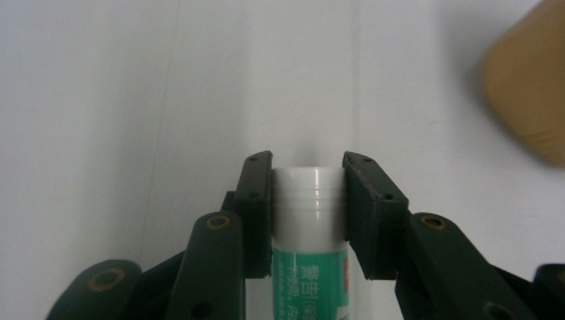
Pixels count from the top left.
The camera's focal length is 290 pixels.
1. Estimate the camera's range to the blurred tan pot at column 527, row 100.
0.126 m
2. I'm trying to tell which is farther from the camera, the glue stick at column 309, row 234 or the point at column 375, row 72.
The point at column 375, row 72
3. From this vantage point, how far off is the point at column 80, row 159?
0.127 m
